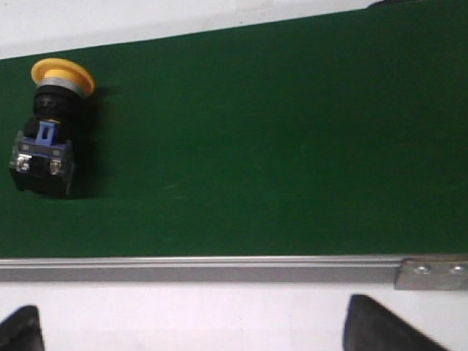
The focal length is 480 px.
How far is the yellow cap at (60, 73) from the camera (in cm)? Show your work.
Physical span ≈ 3.6 cm
Opposite edges: (33, 67), (93, 81)
Span in the image = √((93 − 33)² + (81 − 67)²) = 62 px
Distance = focal length × physical span / span in the image = 480 × 3.6 / 62 = 27.9 cm
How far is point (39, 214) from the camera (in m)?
0.305
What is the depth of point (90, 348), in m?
0.339
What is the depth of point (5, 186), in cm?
31.9
